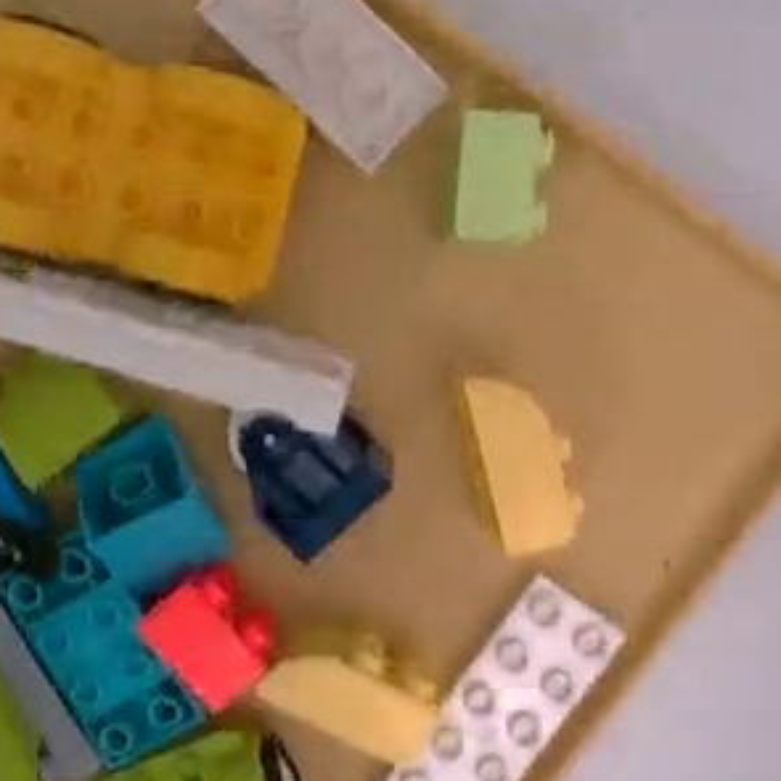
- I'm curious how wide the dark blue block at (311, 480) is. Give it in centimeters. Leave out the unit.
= 4
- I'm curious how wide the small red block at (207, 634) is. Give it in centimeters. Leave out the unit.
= 3
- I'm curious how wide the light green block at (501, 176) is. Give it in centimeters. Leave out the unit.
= 2
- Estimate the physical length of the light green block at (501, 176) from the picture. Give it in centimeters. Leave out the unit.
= 3
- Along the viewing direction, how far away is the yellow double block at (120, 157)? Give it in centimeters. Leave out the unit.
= 27
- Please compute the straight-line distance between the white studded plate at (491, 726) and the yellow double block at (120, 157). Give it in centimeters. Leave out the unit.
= 19
